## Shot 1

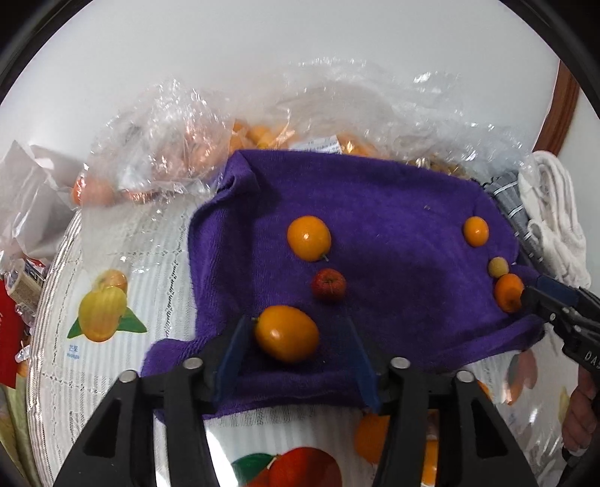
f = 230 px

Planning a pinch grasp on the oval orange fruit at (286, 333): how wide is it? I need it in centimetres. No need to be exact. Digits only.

3

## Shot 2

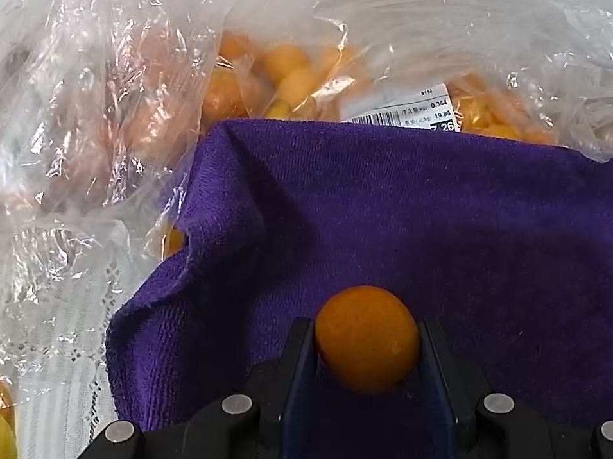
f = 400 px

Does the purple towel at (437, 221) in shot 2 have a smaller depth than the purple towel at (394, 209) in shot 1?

Yep.

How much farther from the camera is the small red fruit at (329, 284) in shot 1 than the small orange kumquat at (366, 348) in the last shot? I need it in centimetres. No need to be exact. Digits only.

4

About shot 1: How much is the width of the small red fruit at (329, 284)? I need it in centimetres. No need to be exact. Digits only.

2

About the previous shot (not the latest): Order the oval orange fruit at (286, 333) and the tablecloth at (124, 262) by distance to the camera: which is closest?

oval orange fruit

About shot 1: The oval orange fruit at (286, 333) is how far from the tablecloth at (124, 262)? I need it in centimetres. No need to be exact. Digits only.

16

